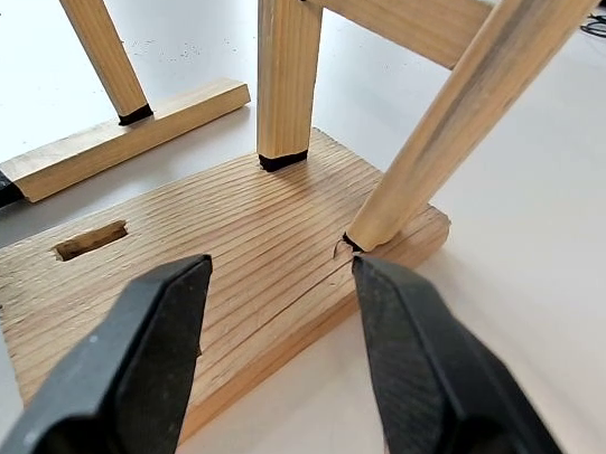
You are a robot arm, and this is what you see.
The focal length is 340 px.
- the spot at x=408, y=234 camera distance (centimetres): 19.5
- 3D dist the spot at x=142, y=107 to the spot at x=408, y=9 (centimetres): 21.0
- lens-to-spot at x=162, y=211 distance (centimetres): 19.8
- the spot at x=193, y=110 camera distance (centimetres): 29.1
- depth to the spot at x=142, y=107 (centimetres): 26.9
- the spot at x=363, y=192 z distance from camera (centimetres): 21.9
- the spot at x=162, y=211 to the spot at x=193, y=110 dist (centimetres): 13.0
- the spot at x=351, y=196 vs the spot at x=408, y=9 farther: spot at x=351, y=196
